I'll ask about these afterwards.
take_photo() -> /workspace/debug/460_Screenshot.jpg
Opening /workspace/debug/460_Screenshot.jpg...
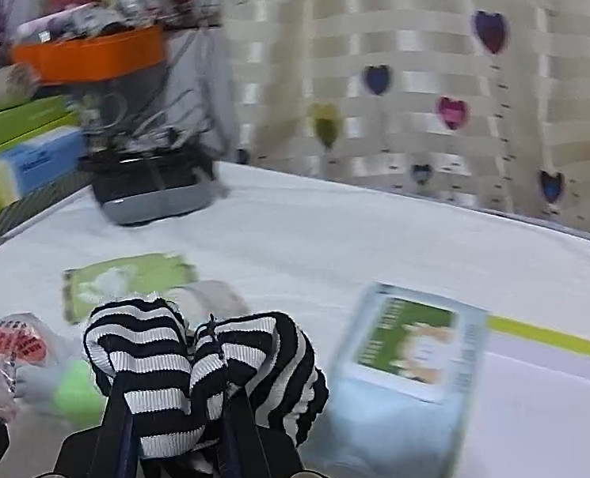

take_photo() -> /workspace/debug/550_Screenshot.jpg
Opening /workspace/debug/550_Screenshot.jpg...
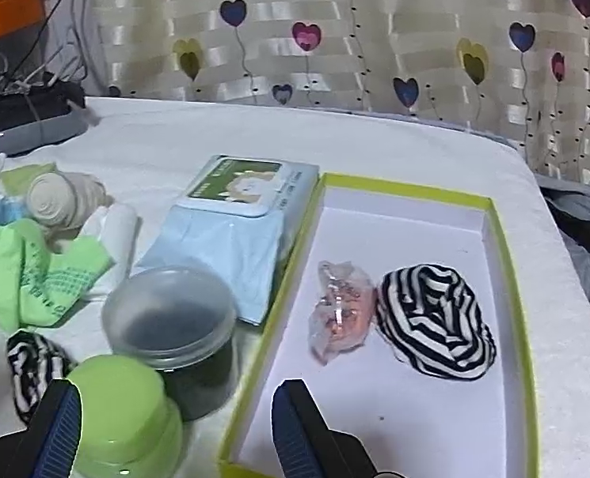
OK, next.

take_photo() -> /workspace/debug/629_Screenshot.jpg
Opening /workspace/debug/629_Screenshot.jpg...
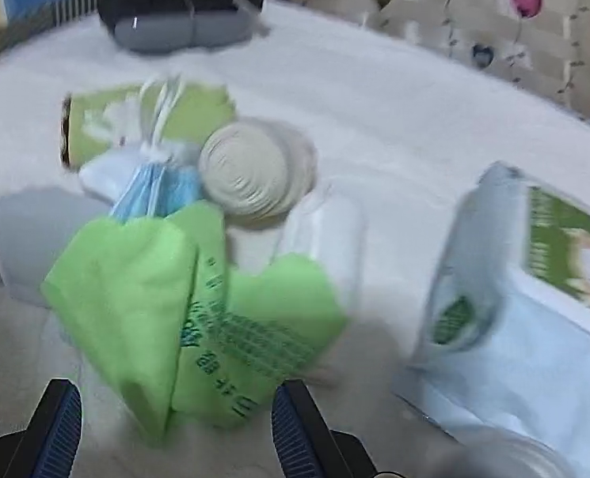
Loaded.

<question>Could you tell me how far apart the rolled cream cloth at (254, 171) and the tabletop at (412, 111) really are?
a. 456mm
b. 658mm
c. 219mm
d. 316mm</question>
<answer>c</answer>
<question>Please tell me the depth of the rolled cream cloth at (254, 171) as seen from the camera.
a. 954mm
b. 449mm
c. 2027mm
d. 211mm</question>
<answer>d</answer>
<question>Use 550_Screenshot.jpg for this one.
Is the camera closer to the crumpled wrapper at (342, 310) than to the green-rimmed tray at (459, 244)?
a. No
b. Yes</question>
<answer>b</answer>
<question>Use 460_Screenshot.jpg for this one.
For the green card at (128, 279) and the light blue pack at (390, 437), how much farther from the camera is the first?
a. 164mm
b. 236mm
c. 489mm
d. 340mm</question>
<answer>a</answer>
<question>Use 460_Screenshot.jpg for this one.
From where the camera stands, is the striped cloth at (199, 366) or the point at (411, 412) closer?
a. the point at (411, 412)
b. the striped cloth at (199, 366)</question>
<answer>b</answer>
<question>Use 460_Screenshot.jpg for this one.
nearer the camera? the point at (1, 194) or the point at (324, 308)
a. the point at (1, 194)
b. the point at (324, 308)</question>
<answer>b</answer>
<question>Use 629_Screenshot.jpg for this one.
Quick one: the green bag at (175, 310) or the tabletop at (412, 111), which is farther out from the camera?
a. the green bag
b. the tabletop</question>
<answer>b</answer>
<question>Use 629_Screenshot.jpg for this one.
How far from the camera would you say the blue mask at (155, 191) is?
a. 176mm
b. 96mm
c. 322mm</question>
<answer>a</answer>
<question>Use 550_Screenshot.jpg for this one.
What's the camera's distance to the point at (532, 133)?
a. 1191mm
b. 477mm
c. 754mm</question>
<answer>c</answer>
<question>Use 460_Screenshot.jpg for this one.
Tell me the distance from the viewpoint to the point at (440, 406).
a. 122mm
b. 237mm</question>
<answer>b</answer>
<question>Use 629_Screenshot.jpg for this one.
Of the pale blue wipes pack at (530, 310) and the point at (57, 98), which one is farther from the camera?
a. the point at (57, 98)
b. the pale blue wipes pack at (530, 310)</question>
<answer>a</answer>
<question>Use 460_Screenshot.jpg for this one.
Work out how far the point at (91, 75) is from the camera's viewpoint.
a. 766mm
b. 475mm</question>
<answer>a</answer>
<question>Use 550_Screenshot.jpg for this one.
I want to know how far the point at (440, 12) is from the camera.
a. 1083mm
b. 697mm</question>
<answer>b</answer>
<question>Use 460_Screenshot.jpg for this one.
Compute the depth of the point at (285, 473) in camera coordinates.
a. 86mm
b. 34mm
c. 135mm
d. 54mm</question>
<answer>a</answer>
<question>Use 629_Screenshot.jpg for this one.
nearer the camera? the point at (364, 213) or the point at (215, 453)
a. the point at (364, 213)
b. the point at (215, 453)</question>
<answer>b</answer>
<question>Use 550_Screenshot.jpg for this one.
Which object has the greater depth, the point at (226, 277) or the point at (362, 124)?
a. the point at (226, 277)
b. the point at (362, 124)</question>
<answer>b</answer>
